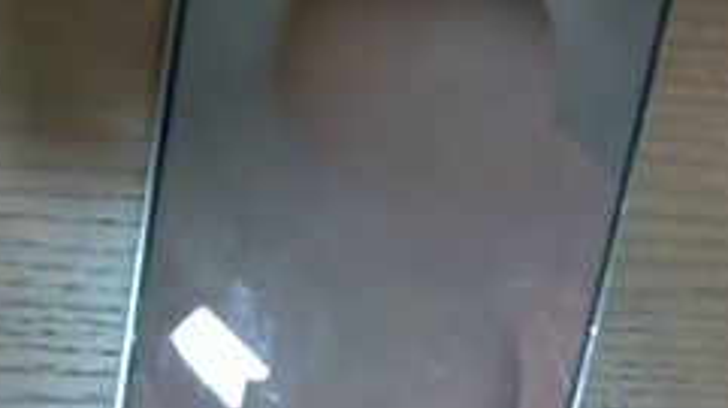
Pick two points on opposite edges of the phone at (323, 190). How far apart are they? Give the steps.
Physical size ~ 7.7 cm
Edges: (154, 161), (612, 241)
Size in the image = sqrt((612 - 154)**2 + (241 - 161)**2) = 465 px
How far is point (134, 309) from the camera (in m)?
0.160
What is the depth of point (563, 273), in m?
0.168
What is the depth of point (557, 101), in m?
0.160
